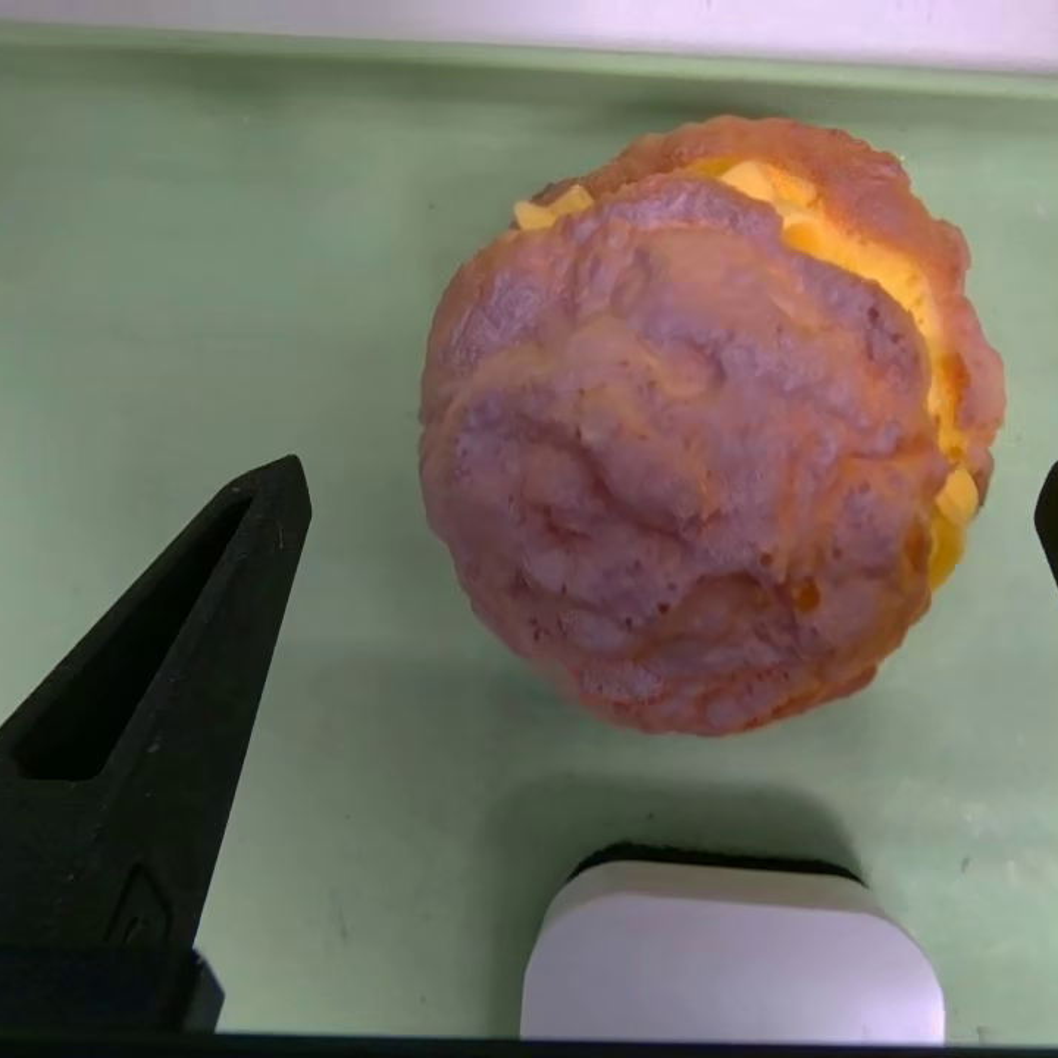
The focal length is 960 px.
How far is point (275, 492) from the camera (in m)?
0.106
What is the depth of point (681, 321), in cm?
9.3
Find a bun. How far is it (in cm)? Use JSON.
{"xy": [704, 426], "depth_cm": 9.1}
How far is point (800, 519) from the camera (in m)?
0.095
